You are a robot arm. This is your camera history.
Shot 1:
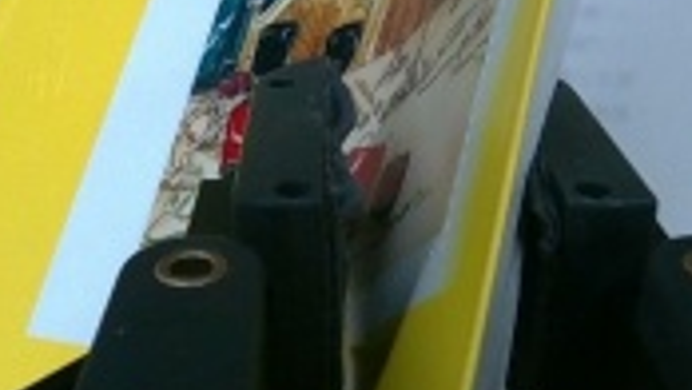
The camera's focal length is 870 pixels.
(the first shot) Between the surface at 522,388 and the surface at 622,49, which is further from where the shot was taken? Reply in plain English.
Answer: For the surface at 622,49 versus the surface at 522,388, the deeper object is the surface at 622,49.
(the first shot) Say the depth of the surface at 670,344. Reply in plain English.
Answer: Relative to the camera, the surface at 670,344 sits at a depth of 7.0 cm.
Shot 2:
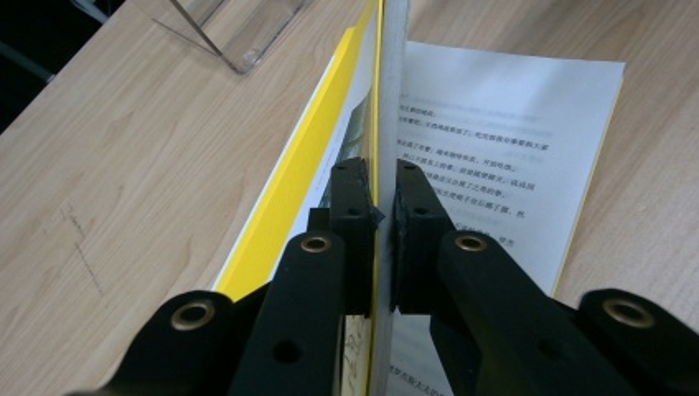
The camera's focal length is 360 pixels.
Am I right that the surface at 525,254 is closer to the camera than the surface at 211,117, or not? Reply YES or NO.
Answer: YES.
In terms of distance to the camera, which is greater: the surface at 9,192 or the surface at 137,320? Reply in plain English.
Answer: Given the surface at 9,192 and the surface at 137,320, the farther one from the lens is the surface at 9,192.
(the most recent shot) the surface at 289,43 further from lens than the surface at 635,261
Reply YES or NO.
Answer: YES.
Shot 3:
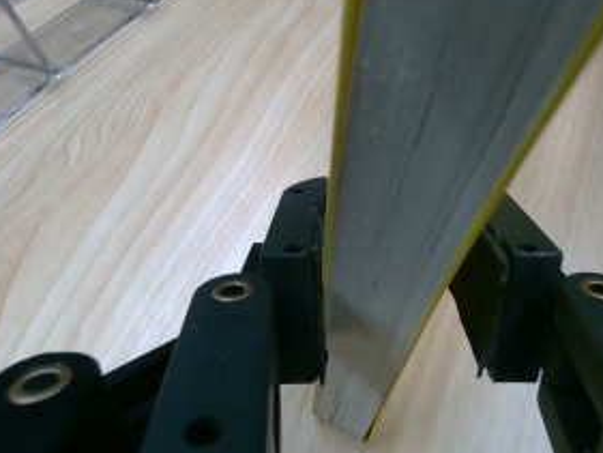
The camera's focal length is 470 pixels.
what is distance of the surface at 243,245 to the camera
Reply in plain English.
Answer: Seen from the camera, the surface at 243,245 lies at a depth of 18.9 cm.
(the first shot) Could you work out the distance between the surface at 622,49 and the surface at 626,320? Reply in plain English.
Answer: A straight line from the surface at 622,49 to the surface at 626,320 would be 8.4 cm long.
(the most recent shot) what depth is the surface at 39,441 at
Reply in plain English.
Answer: The distance between the lens and the surface at 39,441 is 5.4 cm.
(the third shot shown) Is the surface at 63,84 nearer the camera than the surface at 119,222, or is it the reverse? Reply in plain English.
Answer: Looking at the surface at 63,84 and the surface at 119,222, the camera sits closer to the surface at 119,222.
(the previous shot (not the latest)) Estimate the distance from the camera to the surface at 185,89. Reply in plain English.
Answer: From where the picture was taken, the surface at 185,89 is about 29.4 cm away.
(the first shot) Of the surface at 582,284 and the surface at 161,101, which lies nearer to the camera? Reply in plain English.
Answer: From the camera's viewpoint, the closer of the surface at 582,284 and the surface at 161,101 is the surface at 582,284.
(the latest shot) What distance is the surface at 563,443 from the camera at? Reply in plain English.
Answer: By my estimate, the surface at 563,443 is 6.8 cm from the camera.
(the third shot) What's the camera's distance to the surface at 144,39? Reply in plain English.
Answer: The camera's distance to the surface at 144,39 comes out to 29.0 cm.
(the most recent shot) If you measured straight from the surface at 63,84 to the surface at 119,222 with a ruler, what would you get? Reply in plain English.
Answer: The distance separating the surface at 63,84 and the surface at 119,222 is roughly 11.4 cm.
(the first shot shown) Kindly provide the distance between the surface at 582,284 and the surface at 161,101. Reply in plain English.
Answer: The real-world distance between the surface at 582,284 and the surface at 161,101 is approximately 10.4 cm.
